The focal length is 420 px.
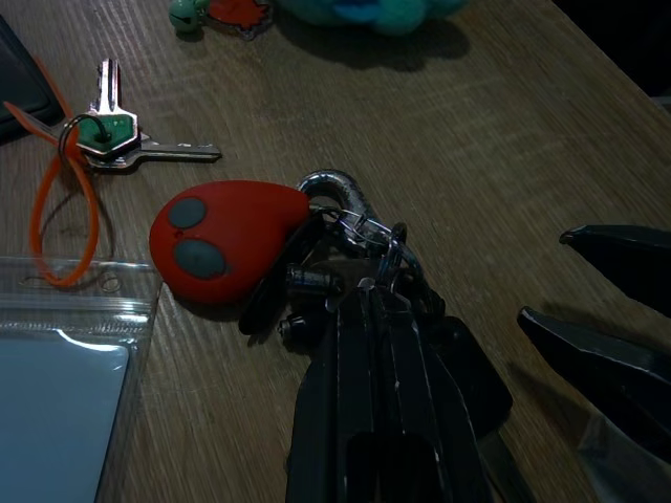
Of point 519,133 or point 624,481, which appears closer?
point 624,481

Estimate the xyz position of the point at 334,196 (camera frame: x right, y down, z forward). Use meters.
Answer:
(-0.001, -0.020, 0.148)

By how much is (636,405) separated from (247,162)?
13.3 cm

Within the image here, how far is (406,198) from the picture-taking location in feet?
0.51

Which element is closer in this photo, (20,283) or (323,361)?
(323,361)

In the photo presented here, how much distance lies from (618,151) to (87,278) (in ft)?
0.70

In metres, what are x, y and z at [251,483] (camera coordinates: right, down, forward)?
(-0.022, 0.058, 0.107)

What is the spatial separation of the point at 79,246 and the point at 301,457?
4.08 inches

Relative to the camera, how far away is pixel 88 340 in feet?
0.38

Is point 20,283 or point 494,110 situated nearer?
point 20,283

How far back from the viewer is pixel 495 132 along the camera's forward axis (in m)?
0.18

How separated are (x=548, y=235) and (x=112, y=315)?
0.493ft

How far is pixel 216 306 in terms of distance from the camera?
0.415ft

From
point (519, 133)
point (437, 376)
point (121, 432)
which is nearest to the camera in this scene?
point (437, 376)

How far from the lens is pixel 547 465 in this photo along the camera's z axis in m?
0.12

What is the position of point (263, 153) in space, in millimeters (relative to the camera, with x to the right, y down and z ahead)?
(-27, -36, 153)

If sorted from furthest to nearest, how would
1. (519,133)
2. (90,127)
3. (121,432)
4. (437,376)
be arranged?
1. (519,133)
2. (90,127)
3. (121,432)
4. (437,376)

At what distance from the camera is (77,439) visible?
10.4cm

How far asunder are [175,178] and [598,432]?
0.515 feet

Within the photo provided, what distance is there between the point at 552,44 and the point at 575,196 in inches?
3.70

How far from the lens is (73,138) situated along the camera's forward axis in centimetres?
13.5

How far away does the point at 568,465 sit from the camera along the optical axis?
4.80 inches

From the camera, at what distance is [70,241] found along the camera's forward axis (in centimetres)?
12.7
